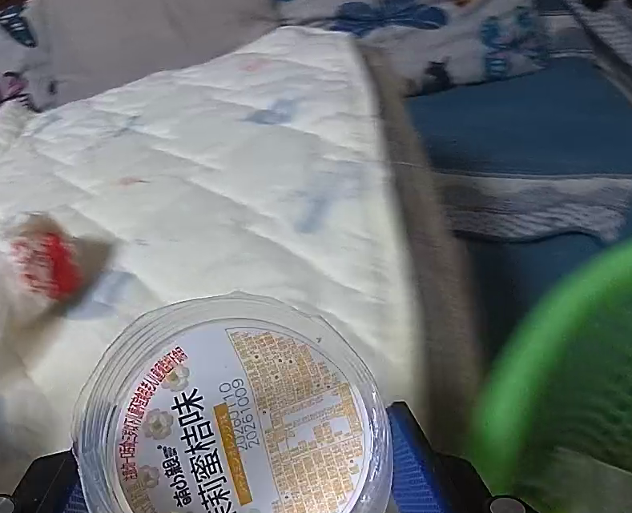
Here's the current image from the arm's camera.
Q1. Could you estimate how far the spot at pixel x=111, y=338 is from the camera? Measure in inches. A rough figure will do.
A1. 9 in

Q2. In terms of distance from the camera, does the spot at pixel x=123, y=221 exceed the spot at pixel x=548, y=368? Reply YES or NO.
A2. YES

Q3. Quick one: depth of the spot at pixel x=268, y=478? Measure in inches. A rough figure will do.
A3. 4 in

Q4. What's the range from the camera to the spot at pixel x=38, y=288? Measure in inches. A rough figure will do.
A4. 9 in

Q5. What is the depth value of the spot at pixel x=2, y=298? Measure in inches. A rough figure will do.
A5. 9 in

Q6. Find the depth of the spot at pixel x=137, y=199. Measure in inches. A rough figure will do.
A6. 13 in

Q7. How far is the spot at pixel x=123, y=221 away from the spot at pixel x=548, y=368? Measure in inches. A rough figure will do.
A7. 10 in

